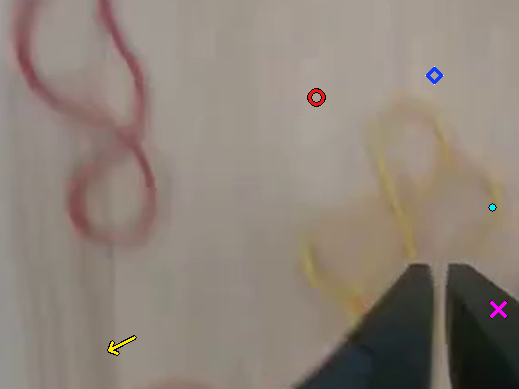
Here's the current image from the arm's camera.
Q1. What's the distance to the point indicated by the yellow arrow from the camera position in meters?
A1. 0.193

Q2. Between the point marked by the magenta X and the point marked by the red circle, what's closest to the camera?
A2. point marked by the magenta X

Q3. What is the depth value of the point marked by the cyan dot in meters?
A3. 0.180

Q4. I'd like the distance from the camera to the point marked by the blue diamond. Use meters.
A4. 0.185

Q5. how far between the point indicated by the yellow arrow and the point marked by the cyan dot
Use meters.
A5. 0.131

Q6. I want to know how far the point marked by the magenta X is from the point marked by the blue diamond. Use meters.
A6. 0.117

